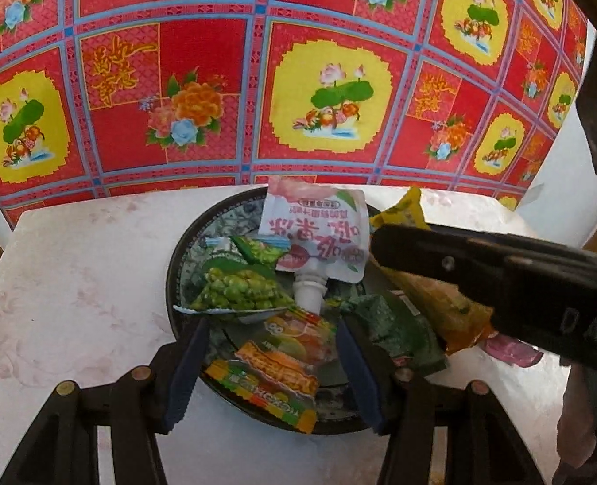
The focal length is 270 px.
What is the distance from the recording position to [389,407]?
0.065 metres

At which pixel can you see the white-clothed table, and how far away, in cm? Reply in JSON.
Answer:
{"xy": [83, 302], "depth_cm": 12.7}

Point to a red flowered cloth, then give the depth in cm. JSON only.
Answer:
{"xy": [282, 81], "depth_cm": 19.4}

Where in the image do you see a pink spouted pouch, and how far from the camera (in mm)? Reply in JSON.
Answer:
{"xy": [317, 231], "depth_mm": 161}

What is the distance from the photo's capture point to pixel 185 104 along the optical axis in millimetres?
184

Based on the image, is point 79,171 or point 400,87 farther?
point 400,87

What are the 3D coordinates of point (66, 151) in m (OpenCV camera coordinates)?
(-0.203, -0.085, 0.166)

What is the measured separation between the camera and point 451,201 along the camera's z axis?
290mm

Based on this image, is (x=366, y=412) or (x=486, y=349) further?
(x=486, y=349)

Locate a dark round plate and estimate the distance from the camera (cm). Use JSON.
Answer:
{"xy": [176, 267], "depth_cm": 14.1}

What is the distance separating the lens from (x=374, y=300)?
0.132m

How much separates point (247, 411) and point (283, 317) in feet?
0.157

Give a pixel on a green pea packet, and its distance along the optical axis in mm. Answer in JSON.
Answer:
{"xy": [238, 289], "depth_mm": 116}

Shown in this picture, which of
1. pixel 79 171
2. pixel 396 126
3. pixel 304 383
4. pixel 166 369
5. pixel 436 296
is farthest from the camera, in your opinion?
pixel 396 126

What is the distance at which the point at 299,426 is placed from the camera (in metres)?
0.091

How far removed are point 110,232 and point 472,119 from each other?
0.402 meters

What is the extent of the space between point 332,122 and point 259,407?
0.231 m

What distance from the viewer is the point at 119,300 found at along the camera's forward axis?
0.136 metres

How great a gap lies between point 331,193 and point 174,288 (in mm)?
113

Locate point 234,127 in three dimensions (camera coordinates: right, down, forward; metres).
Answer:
(-0.053, -0.099, 0.213)

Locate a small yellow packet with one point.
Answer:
(404, 209)

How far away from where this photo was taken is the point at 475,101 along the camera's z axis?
24.5 centimetres

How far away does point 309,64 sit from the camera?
187 mm
